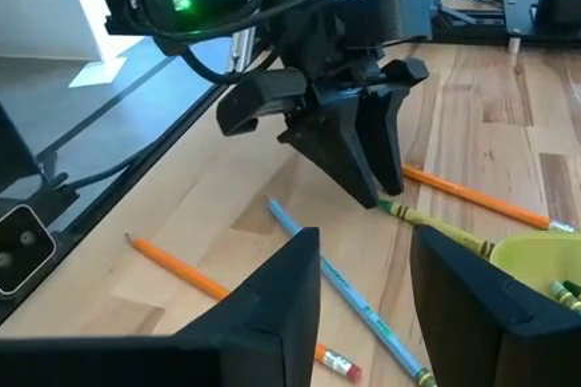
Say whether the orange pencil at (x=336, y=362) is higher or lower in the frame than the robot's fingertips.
Lower

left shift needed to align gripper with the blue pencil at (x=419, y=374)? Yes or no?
No

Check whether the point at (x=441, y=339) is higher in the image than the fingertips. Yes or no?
No

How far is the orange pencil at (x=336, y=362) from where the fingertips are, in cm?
13.5

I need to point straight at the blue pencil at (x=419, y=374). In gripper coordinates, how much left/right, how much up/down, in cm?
3.7 right, then 11.1 down

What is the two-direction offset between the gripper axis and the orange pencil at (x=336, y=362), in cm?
0.3 left, then 11.1 down

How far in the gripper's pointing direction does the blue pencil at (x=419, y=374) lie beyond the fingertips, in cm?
6.8

